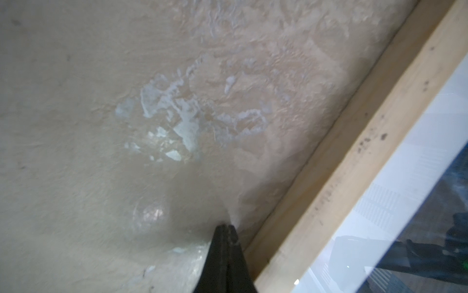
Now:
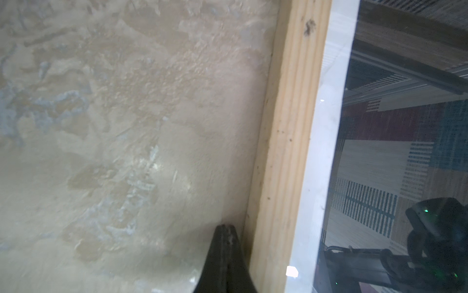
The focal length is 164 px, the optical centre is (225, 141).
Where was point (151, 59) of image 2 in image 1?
[331, 84]
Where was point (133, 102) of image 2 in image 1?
[308, 126]
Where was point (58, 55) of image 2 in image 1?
[245, 70]
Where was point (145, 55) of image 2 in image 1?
[327, 79]
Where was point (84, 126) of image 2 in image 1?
[261, 145]
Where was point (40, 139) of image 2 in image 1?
[219, 154]
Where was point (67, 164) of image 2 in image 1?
[240, 180]
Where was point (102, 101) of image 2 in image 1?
[280, 123]
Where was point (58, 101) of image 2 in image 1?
[239, 118]
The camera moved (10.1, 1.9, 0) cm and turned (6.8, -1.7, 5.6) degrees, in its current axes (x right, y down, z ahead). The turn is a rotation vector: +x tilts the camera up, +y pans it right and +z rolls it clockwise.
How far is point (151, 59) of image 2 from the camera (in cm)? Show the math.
Same point in image 1: (331, 84)
Lens distortion: small, but non-square pixels can throw off triangulation
Estimated depth ≈ 9.3 cm
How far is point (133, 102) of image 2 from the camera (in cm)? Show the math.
Same point in image 1: (308, 126)
Lens distortion: small
Corrected for the turn = (308, 126) rotated by (-6.8, 1.7, -5.6) degrees = (313, 137)
Disparity in x = 313 - 133 = 180 px
Pixels from centre = 313 - 225 = 88 px
Depth = (focal length * move right - pixels from centre * move ahead) / disparity = (164 * 10.1 - 88 * 0) / 180 = (1656.4 - 0) / 180 = 1656.4 / 180 = 9.2 cm
